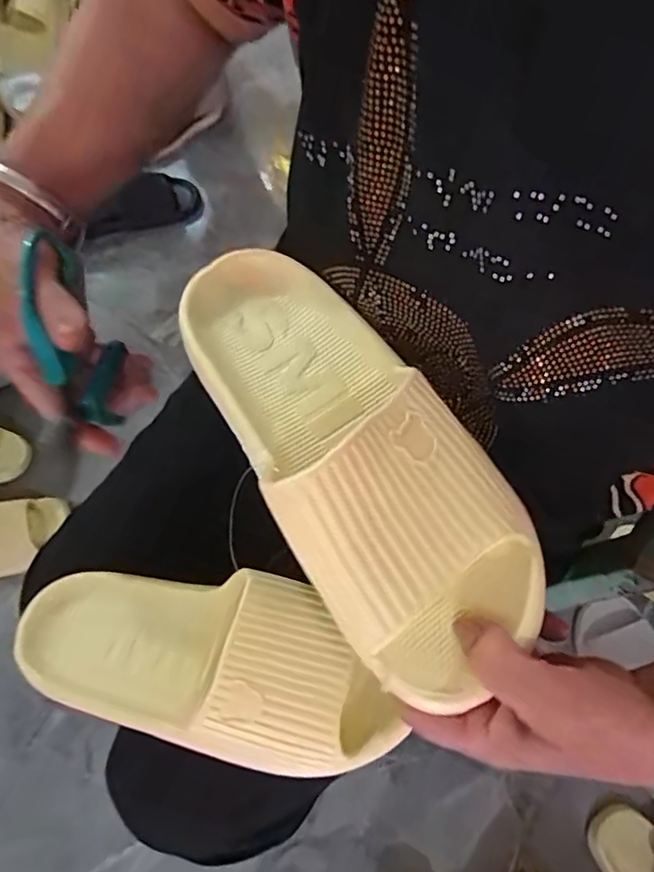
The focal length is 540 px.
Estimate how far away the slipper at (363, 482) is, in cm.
25.3
